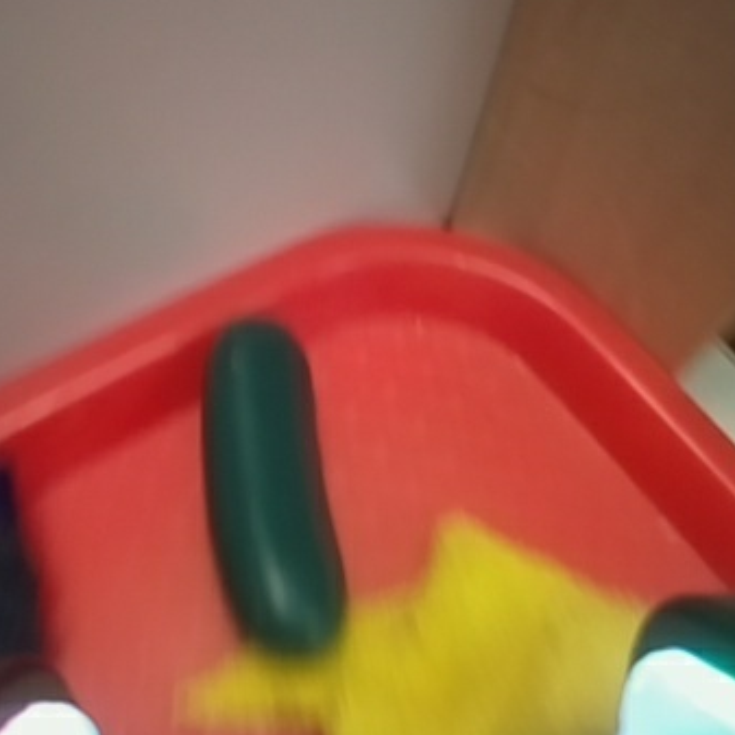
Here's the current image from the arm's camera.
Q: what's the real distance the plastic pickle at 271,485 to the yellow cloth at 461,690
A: 0.051 meters
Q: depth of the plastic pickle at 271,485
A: 0.136 meters
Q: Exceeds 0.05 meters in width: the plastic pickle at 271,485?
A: Nope
